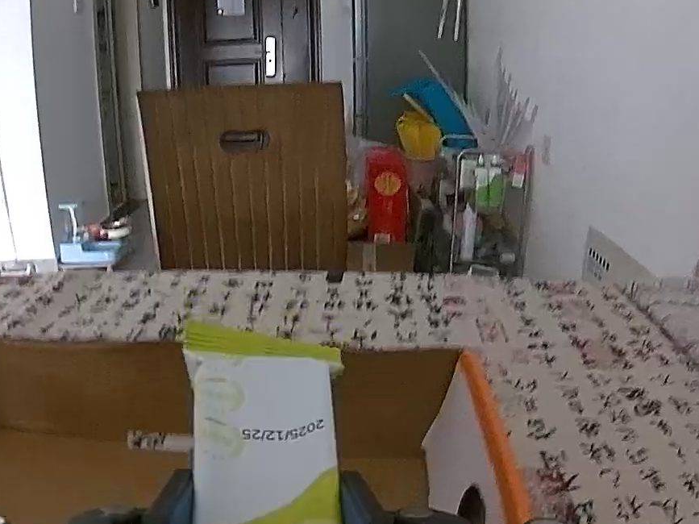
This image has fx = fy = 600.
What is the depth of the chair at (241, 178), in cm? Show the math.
Physical span ≈ 37.2 cm
Opposite edges: (149, 182), (346, 175)
Span in pixels = sqrt((346 - 149)^2 + (182 - 175)^2) = 197 px
Distance = focal length * physical span / span in pixels = 600 * 37.2 / 197 = 113.3 cm
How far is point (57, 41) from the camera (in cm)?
254.4
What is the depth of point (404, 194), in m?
1.816
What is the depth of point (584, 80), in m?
1.301
